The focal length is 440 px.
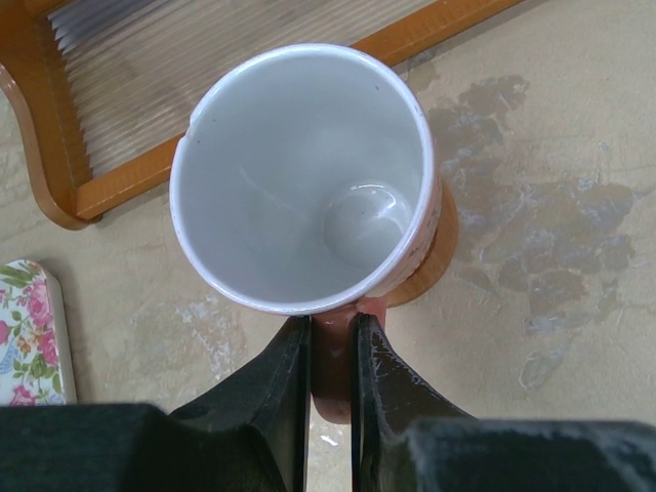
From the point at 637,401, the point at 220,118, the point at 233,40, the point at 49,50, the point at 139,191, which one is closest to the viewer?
the point at 220,118

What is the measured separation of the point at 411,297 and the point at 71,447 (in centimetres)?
21.1

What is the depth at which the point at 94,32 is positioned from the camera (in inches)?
13.23

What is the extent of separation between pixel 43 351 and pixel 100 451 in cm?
31.5

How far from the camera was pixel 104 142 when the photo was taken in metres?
0.315

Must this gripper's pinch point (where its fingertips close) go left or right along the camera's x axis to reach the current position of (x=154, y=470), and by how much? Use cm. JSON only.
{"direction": "left", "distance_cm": 1.7}

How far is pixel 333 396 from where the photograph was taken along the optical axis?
127mm

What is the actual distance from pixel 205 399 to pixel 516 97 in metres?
0.233

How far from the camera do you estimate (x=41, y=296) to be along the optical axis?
0.304 meters

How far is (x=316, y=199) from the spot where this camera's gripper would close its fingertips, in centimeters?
5.4

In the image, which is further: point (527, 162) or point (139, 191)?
point (139, 191)

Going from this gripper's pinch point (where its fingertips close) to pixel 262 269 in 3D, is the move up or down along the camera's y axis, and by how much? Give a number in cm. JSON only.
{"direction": "up", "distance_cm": 1.9}

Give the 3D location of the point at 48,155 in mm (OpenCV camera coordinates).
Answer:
(-172, -56, 284)

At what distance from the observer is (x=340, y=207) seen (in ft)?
0.602

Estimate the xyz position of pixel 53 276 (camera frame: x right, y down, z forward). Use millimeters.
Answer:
(-184, 20, 308)

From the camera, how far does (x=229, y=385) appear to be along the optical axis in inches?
3.43

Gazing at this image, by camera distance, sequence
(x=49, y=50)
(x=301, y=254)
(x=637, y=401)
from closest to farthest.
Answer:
(x=301, y=254) → (x=637, y=401) → (x=49, y=50)

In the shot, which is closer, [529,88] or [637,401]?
[637,401]

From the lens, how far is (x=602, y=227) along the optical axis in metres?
0.215

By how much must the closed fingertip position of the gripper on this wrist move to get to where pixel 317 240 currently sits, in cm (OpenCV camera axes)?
(-0.7, -2.9, 3.1)

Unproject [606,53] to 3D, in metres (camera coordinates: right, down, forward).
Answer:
(0.153, -0.106, 0.230)

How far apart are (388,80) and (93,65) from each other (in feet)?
0.972

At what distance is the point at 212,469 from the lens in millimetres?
49

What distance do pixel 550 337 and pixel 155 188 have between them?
0.255 m

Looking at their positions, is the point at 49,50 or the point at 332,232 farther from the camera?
the point at 49,50

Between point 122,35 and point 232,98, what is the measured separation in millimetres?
258

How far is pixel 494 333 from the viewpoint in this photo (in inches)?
8.69
